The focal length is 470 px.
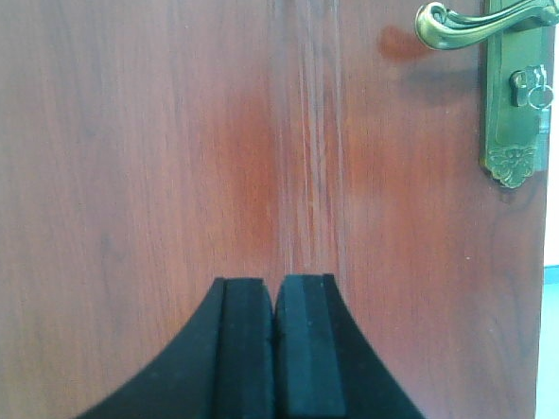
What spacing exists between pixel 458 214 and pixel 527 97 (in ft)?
0.425

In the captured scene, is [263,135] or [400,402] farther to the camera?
[263,135]

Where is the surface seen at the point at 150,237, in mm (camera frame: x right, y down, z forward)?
(-128, 28, 469)

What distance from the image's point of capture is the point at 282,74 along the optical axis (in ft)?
1.424

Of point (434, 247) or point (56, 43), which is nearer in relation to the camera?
point (56, 43)

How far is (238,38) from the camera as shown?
41.6cm

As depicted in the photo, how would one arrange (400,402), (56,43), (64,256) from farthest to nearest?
(64,256), (56,43), (400,402)

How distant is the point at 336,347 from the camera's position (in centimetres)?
8.6

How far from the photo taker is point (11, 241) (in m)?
0.443

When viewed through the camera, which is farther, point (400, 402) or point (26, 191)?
point (26, 191)

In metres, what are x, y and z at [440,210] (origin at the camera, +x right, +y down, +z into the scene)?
(0.166, 0.001, 0.490)

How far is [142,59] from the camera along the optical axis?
1.368 feet

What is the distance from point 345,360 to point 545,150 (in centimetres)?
45.7

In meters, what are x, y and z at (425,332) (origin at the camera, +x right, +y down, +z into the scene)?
(0.161, 0.136, 0.532)

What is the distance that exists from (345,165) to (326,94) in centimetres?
7.4

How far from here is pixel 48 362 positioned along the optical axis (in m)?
0.492

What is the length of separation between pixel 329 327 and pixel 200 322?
0.084 ft

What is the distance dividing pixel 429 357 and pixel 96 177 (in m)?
0.406

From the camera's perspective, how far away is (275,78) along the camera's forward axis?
1.427 feet

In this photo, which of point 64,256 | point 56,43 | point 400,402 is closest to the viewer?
point 400,402

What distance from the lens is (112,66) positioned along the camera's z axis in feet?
1.370

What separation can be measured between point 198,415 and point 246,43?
39.7 centimetres

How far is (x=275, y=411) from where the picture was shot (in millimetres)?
72
